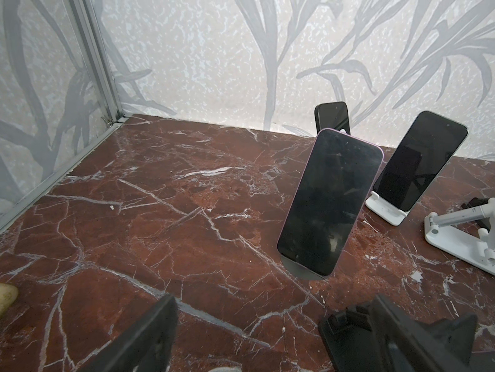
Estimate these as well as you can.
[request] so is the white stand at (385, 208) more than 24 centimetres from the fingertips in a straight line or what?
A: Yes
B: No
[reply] A
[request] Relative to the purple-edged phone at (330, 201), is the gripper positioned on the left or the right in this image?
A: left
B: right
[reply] A
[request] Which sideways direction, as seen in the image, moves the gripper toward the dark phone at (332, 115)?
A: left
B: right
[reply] B
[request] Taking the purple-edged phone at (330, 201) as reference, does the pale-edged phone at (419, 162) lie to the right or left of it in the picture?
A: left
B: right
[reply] B
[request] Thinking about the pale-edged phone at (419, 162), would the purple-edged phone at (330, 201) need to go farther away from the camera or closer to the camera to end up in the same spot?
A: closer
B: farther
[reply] B
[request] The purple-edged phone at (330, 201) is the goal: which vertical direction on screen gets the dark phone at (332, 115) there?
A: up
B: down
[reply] B
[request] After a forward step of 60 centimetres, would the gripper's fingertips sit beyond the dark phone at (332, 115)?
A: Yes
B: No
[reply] A
